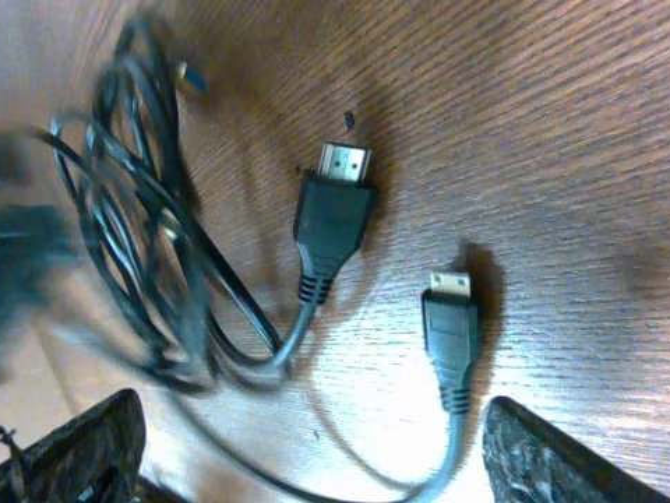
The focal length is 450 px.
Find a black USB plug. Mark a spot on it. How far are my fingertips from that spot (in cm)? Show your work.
Where the fingertips would meet: pixel (316, 416), depth ≈ 9.5 cm
Black USB plug: pixel (338, 196), depth ≈ 13.3 cm
Ahead = object depth - fingertip depth = 13.3 - 9.5 = 3.8 cm
Right of the fingertips ≈ 0.6 cm
Down from the fingertips ≈ -5.1 cm
Straight-line distance = √(ahead² + right² + down²) = √(3.8² + 0.6² + (-5.1)²) = 6.4 cm
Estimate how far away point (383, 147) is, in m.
0.13
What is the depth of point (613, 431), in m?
0.11
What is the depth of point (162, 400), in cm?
38.6
